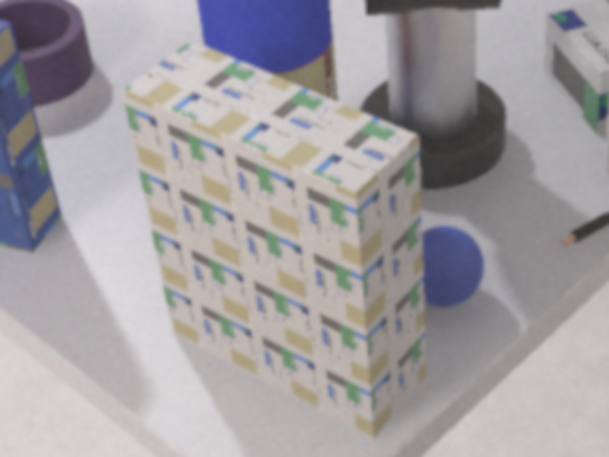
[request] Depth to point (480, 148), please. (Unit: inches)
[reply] Roughly 40.0in.
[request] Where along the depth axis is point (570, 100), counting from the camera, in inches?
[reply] Roughly 43.1in.
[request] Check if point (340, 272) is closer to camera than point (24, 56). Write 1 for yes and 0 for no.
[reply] 1
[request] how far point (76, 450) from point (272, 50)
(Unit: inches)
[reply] Roughly 43.1in.
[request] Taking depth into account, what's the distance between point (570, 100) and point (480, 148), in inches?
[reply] Roughly 5.0in.
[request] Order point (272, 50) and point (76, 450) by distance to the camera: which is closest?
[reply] Point (272, 50).
